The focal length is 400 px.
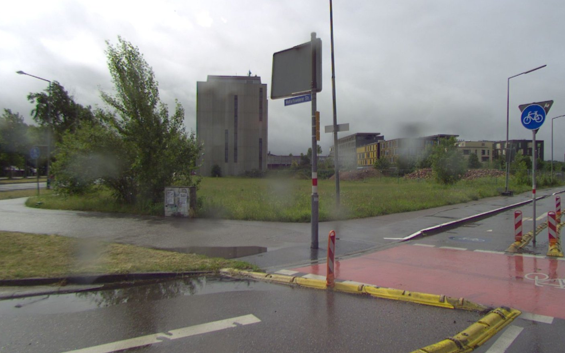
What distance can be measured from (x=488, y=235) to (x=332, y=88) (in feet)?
23.0

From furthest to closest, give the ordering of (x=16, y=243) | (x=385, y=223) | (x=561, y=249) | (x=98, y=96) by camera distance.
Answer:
(x=98, y=96)
(x=385, y=223)
(x=16, y=243)
(x=561, y=249)

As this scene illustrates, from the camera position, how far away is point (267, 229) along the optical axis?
35.5ft

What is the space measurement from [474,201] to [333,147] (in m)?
10.6

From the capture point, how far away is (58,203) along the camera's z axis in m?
16.6

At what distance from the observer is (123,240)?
941cm

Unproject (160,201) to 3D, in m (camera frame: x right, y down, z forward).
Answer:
(-4.61, 0.89, 15.12)

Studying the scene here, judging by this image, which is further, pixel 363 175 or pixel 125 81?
pixel 363 175

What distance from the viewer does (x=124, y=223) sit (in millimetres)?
12344

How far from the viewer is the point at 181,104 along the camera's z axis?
51.8 ft

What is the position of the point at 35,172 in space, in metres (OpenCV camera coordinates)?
(-12.69, -0.19, 20.72)

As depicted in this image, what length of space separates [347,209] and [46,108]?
36.0 meters

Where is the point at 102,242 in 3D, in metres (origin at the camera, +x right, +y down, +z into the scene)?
(-3.94, 1.39, 8.80)

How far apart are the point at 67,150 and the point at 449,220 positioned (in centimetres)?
1421

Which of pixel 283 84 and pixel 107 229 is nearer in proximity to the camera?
pixel 283 84

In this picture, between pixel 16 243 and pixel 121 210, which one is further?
pixel 121 210

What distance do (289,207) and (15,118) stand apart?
80.8m

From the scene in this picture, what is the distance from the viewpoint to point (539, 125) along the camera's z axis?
30.4 feet

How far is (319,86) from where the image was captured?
8.60m

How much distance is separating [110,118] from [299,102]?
9.00m

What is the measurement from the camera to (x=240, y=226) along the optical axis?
11240 mm

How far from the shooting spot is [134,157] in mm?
15930

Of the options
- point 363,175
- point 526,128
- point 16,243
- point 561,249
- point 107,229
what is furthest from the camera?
point 363,175
